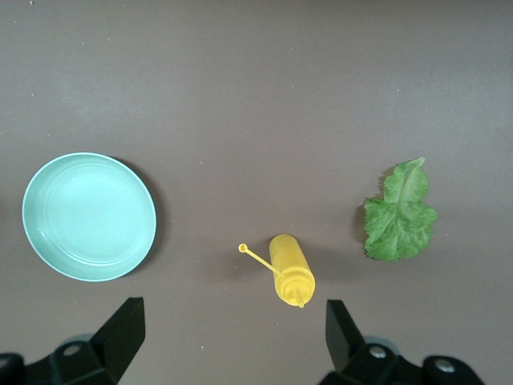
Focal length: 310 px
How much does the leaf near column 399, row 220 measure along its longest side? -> 0.138 m
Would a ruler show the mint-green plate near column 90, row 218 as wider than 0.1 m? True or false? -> True
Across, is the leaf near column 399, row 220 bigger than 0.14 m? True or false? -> False
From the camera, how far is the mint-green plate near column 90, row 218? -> 0.481 m
